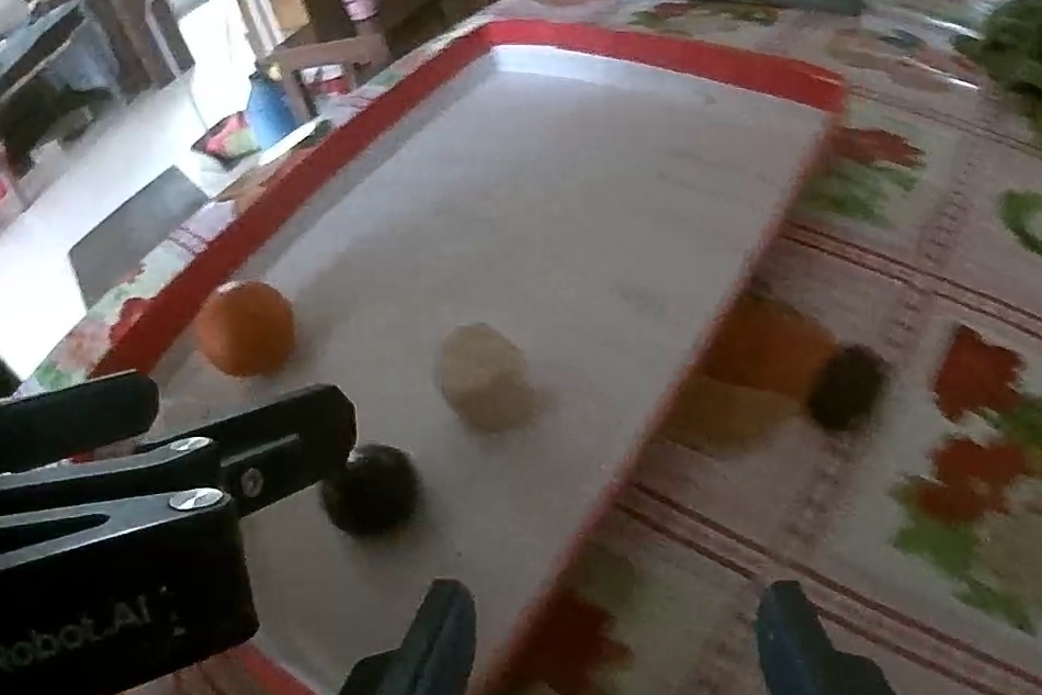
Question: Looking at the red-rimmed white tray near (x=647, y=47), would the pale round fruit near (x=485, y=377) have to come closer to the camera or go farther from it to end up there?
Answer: Farther

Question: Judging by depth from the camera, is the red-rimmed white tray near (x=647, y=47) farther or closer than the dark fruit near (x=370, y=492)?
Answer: Farther

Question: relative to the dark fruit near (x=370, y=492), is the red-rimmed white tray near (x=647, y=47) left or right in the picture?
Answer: Right

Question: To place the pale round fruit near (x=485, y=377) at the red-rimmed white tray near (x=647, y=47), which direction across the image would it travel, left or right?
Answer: Right

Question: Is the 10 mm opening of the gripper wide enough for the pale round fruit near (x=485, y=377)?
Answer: Nope

